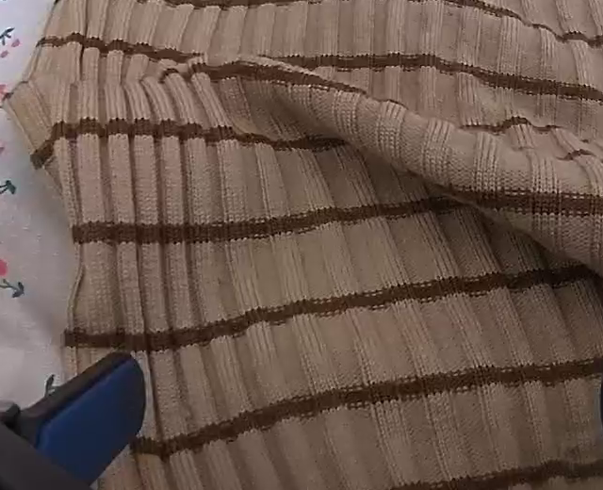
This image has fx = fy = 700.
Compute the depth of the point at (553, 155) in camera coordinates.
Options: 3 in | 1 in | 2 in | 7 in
7 in

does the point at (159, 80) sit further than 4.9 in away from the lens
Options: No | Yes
Yes

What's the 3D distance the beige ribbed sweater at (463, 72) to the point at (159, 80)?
4 in.

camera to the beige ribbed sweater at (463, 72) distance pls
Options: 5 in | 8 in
8 in

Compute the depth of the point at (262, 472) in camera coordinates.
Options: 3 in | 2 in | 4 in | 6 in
6 in

